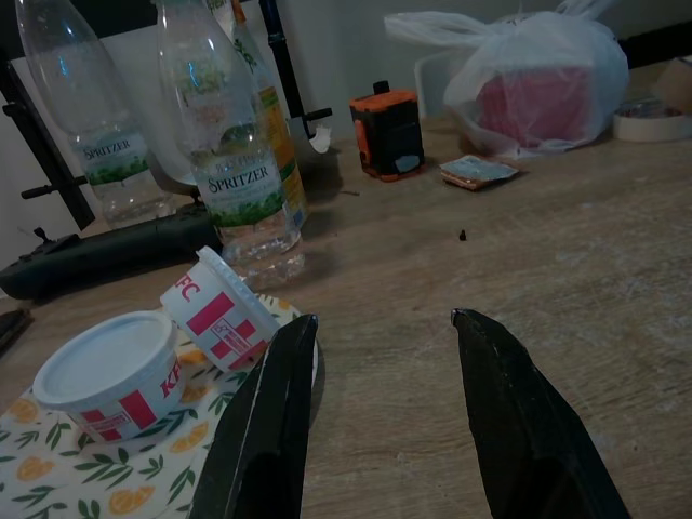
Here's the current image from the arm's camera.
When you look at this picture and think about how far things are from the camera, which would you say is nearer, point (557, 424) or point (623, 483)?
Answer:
point (557, 424)
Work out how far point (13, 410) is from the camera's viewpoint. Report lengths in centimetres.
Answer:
about 23.1 centimeters
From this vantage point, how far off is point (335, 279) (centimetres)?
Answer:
about 29.0 centimeters
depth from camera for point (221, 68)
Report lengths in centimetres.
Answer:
about 24.6 centimeters
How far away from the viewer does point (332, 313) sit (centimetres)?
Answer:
about 25.7 centimeters
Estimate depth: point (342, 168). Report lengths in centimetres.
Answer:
about 49.6 centimeters
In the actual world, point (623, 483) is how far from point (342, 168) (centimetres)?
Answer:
about 41.1 centimeters
